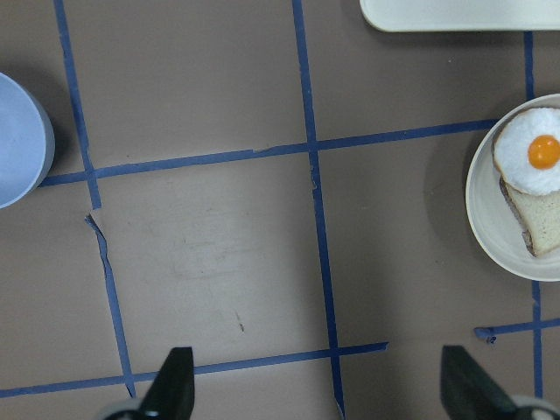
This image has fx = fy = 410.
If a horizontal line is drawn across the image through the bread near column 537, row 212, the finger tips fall below it.
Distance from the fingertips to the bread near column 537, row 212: 38.5cm.
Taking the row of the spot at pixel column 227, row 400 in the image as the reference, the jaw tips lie above it.
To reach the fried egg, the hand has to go right.
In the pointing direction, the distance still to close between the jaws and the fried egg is 27.0cm.
